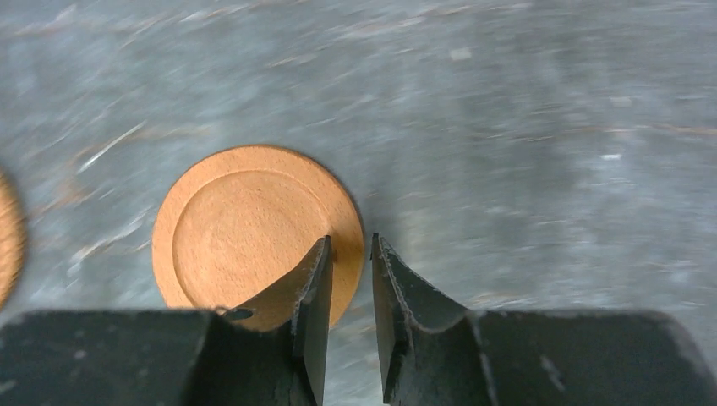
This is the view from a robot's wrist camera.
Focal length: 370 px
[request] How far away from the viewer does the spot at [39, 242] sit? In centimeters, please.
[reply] 15.9cm.
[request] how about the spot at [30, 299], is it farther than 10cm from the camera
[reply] yes
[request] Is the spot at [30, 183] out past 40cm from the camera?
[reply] no
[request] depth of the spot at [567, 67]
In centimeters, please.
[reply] Roughly 15.4cm.
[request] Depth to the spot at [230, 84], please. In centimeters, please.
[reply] I'd estimate 15.5cm.
